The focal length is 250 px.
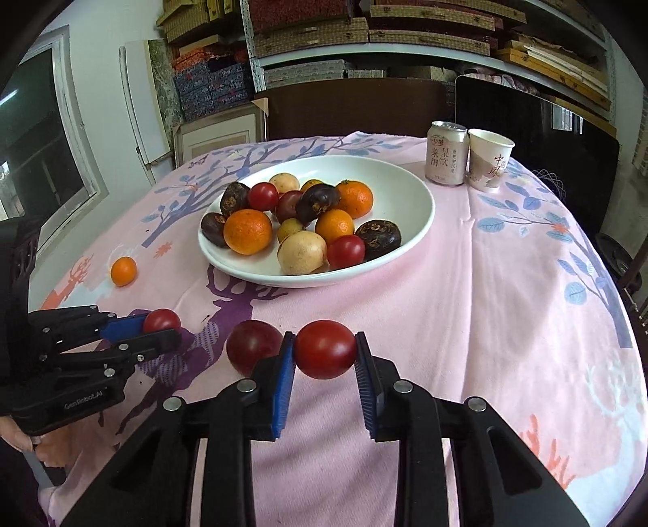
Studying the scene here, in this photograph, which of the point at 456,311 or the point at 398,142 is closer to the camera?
the point at 456,311

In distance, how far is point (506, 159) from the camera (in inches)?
9.98

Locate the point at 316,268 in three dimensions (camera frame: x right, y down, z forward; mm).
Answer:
(-7, -6, 197)

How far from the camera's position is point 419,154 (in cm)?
41.0

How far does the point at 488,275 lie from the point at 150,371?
0.313m

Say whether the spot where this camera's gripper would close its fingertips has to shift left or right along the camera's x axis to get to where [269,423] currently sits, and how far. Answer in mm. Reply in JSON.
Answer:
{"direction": "left", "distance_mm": 18}

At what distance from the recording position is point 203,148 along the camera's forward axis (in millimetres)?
1137

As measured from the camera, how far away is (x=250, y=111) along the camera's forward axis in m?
0.989

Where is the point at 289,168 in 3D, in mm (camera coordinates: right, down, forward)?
(-53, -161, 344)

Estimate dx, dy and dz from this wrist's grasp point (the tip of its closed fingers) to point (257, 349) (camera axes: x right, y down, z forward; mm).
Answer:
(-42, 7, 12)

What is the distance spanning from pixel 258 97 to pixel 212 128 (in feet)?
1.015

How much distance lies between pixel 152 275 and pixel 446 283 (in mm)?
320

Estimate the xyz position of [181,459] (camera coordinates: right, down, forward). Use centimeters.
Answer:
(-4.0, 5.1, 4.6)

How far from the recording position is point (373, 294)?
199 mm

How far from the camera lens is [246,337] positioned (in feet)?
0.474

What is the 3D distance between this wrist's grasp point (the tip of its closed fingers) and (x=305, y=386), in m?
0.045

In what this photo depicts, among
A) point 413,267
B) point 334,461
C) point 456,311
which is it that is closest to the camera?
point 334,461

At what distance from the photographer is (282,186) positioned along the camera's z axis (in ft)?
0.964

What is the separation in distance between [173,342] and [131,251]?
25.6 cm

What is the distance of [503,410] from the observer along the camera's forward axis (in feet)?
0.372

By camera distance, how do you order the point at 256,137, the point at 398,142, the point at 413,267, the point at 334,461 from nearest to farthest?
the point at 334,461 → the point at 413,267 → the point at 398,142 → the point at 256,137

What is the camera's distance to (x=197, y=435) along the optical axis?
0.061 metres

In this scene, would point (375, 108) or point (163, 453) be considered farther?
point (375, 108)

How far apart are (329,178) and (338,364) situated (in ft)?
0.964

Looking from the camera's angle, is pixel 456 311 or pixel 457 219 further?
pixel 457 219

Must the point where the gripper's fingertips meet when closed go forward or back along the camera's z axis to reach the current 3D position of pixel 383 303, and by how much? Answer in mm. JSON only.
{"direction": "forward", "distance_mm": 63}

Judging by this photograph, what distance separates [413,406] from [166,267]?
296 millimetres
